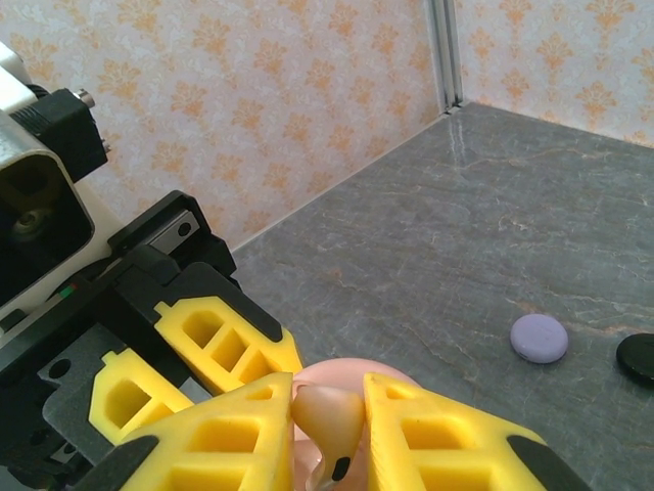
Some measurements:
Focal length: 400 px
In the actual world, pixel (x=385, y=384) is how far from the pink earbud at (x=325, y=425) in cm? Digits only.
1.5
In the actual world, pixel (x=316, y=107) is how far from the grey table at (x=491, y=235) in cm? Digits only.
38.2
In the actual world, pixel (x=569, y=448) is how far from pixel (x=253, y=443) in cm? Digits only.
34.7
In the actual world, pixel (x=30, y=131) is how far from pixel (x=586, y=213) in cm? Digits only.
54.9
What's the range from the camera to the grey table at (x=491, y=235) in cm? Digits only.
50.8
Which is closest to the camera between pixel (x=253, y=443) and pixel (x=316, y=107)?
pixel (x=253, y=443)
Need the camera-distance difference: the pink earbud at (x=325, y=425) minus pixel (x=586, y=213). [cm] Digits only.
-40.4
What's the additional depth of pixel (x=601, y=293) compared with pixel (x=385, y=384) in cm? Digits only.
32.1
